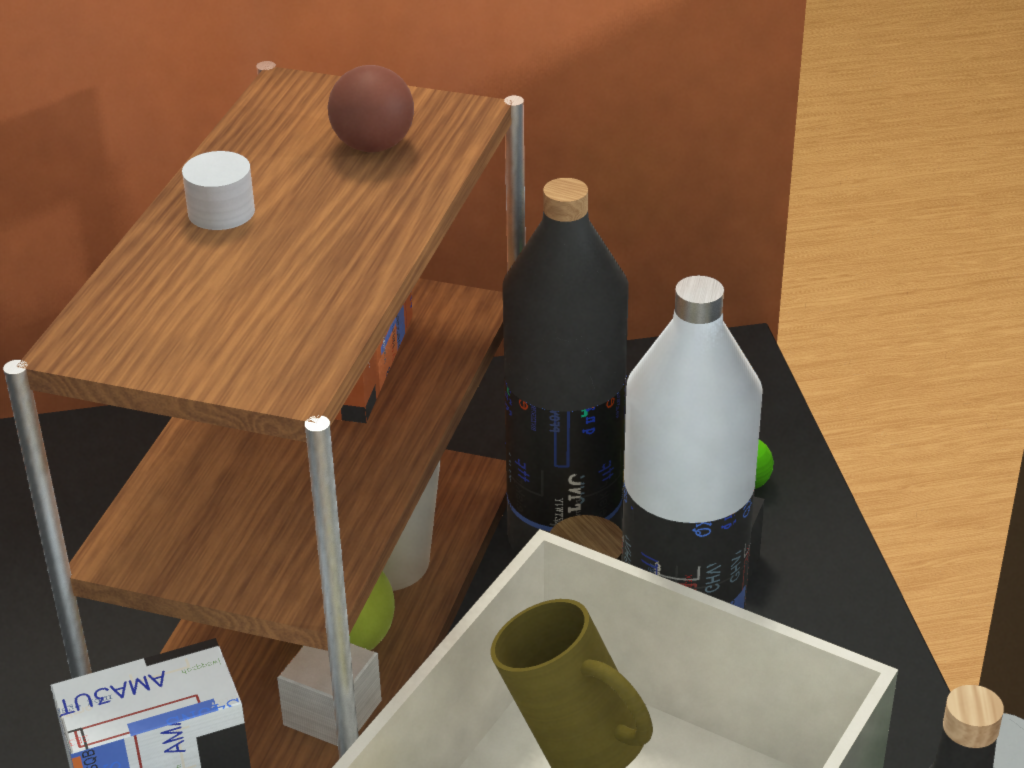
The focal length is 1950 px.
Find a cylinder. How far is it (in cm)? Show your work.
Pixel: (218, 190)
Endpoints: (213, 152), (223, 229)
Span in the image = √((223 - 213)² + (229 - 152)²) = 78 px
True span ≈ 5.1 cm
Depth = focal length × true span / span in the image = 1950 × 5.1 / 78 = 127.5 cm
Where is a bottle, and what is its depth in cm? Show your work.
Pixel: (692, 450)
Endpoints: (625, 434), (757, 445)
Span in the image = √((757 - 625)² + (445 - 434)²) = 132 px
True span ≈ 8.5 cm
Depth = focal length × true span / span in the image = 1950 × 8.5 / 132 = 125.6 cm
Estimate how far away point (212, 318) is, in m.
1.148
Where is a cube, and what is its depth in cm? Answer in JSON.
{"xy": [315, 691], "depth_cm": 129.0}
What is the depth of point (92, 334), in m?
1.137
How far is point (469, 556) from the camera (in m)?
1.462
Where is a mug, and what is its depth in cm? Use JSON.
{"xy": [570, 687], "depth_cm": 117.1}
